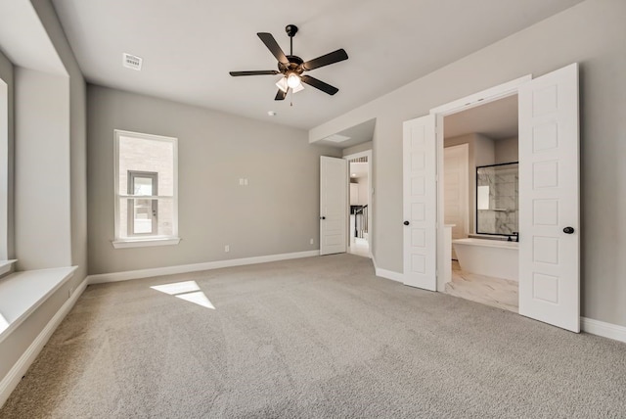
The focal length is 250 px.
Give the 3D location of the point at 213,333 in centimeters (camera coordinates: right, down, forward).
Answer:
(-89, 111, 225)

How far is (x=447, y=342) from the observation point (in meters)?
2.10

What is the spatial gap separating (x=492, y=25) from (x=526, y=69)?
57 cm

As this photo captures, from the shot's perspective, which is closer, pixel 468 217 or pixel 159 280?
pixel 159 280

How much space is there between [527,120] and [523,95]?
270 mm

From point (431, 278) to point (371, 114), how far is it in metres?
2.80

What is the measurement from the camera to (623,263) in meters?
2.09

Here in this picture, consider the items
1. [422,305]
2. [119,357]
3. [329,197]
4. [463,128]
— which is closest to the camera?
[119,357]

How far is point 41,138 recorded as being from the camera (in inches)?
101

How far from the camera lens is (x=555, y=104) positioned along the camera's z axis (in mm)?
2340

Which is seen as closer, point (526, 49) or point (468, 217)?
point (526, 49)

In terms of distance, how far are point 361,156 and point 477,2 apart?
396 cm

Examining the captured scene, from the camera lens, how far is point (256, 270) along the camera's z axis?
4492 millimetres

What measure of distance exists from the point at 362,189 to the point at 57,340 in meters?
11.2

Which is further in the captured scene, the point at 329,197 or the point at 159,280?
the point at 329,197

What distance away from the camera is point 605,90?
2.16 metres

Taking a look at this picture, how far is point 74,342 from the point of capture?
2.10 meters

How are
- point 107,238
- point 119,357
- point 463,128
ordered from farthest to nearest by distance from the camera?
point 463,128 → point 107,238 → point 119,357

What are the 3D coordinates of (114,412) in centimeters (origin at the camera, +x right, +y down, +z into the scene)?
(-108, 111, 137)

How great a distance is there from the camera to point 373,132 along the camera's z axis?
16.7ft

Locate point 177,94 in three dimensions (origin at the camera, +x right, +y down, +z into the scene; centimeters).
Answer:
(-217, -184, 401)

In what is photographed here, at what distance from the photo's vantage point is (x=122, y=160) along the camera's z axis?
395 cm

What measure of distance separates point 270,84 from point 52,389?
3.74 metres
